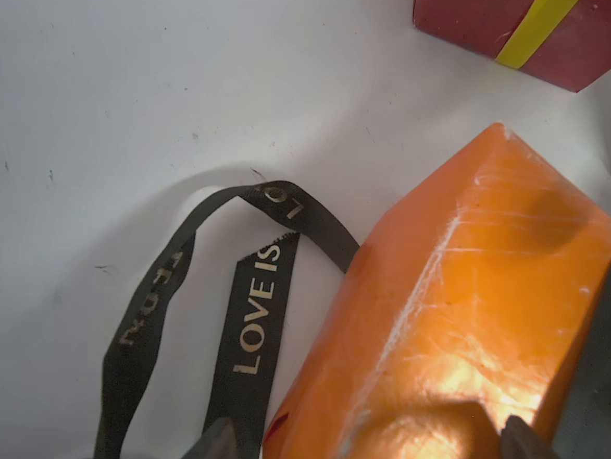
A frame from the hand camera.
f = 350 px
Measured from the camera, the surface at column 161, row 322 is 6.1 inches away.
Measured from the camera, the surface at column 43, row 299 is 6.1 inches away.
Measured from the camera, the surface at column 45, row 254 is 6.2 inches away.
Measured from the camera, the surface at column 451, row 34 is 8.3 inches away.
Measured from the camera, the surface at column 569, row 14 is 6.9 inches away.
